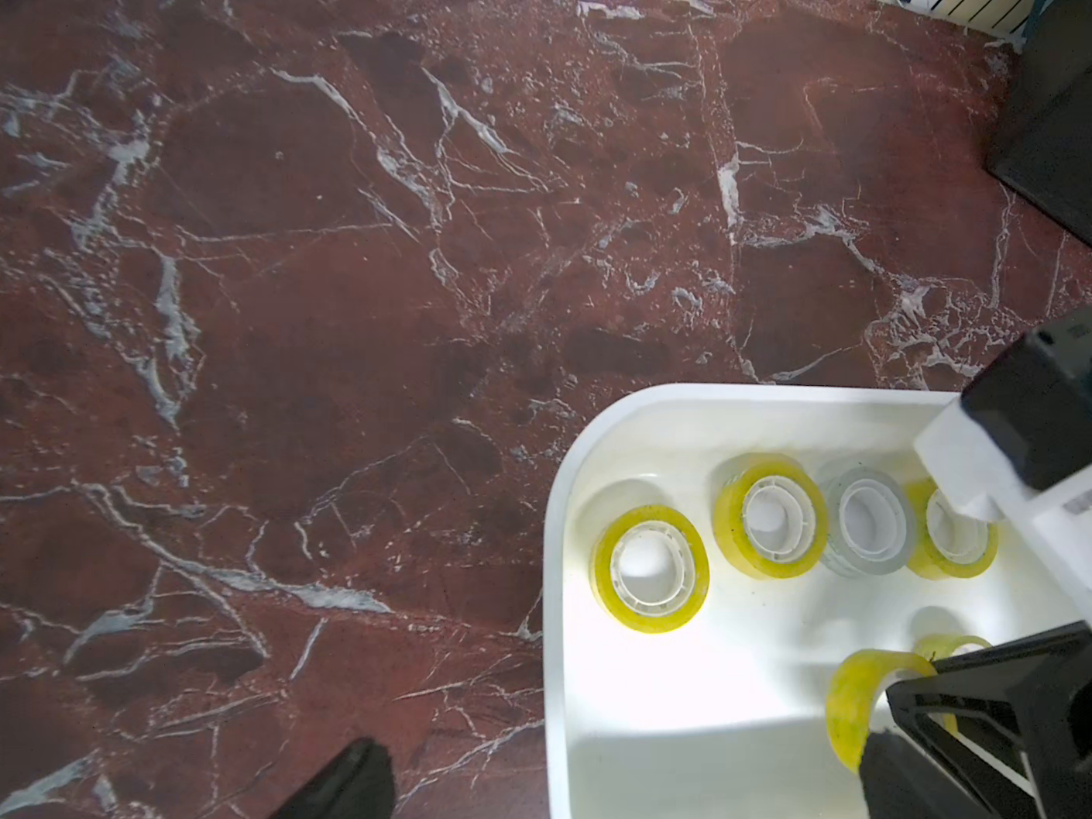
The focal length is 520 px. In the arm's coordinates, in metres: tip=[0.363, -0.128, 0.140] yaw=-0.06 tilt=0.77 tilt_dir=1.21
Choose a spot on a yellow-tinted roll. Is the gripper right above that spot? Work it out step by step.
Yellow-tinted roll: pixel (928, 550)
Going straight down, the gripper lands at: (568, 702)
Gap right in the image ≈ 0.176 m
Gap up in the image ≈ 0.048 m
Image right, in the arm's axes = (cos(yaw), sin(yaw)) = (cos(-0.06), sin(-0.06)) = (0.998, -0.060)
Image up, in the arm's axes = (-sin(yaw), cos(yaw)) = (0.060, 0.998)
Move = gap right × image right + gap up × image up = 0.176 × (0.998, -0.060) + 0.048 × (0.060, 0.998) = (0.179, 0.037) m
Target = tip + move = (0.363, -0.128) + (0.179, 0.037) = (0.542, -0.091) m
Length of the move = √(0.179² + 0.037²) = 0.183 m
Lined up (within 0.02 m)? 0.183 ≥ 0.02, so no
